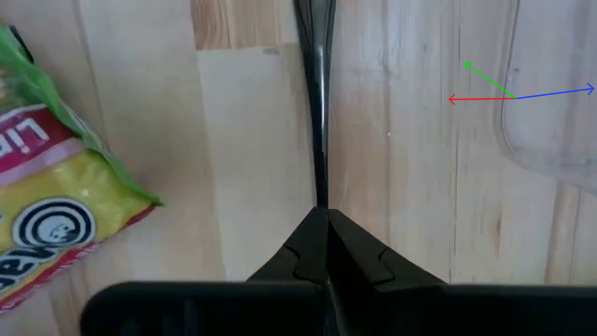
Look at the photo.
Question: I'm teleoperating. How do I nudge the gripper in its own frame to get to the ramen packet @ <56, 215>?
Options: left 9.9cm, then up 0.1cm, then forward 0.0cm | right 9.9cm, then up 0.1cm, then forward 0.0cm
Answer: left 9.9cm, then up 0.1cm, then forward 0.0cm

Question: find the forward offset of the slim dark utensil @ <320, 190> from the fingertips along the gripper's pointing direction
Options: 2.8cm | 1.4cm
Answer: 2.8cm

